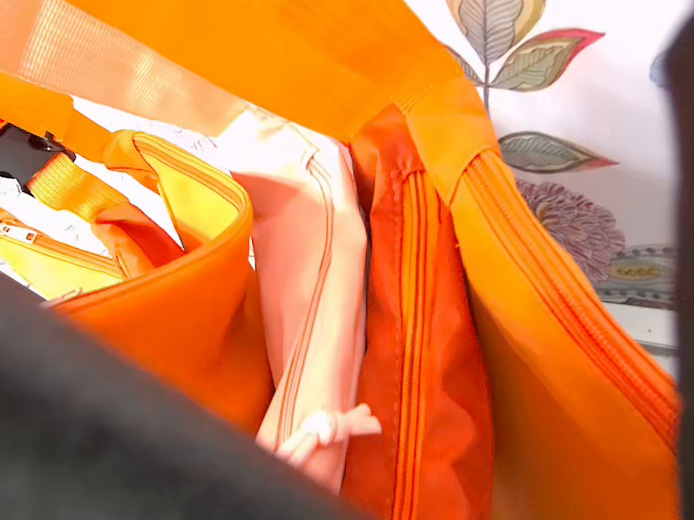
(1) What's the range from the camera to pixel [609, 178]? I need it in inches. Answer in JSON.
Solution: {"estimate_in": 10.1}
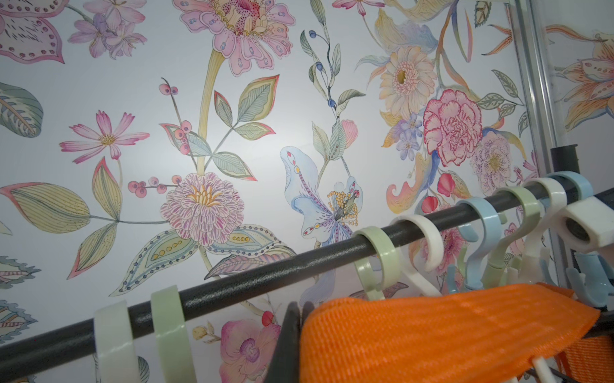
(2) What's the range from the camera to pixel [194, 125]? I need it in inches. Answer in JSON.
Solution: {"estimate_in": 12.1}
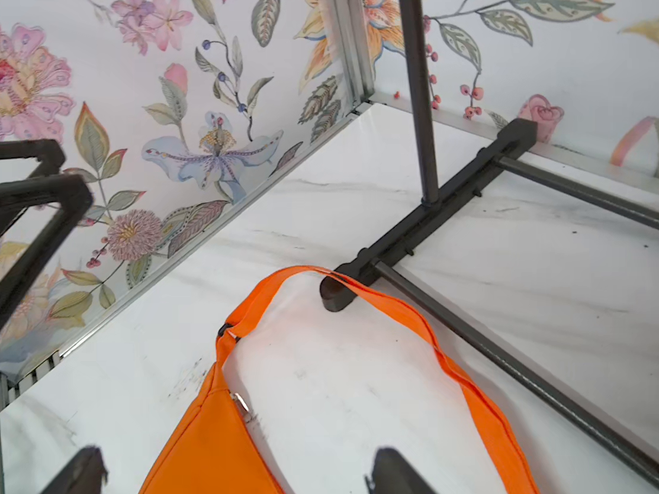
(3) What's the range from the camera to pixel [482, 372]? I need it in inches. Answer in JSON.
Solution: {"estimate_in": 14.8}
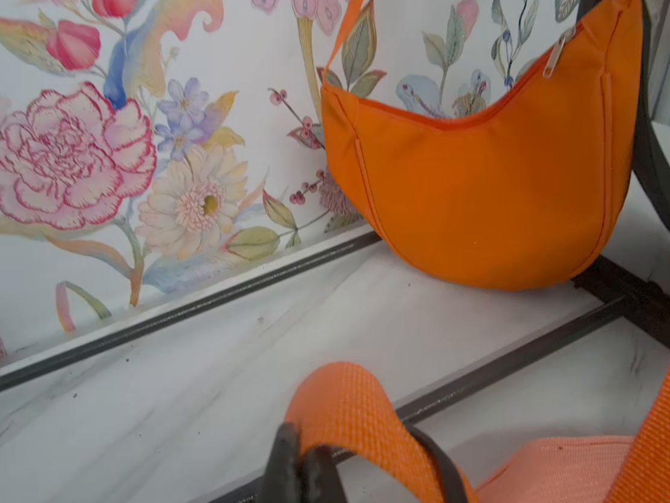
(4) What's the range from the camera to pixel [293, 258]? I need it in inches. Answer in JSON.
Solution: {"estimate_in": 18.2}
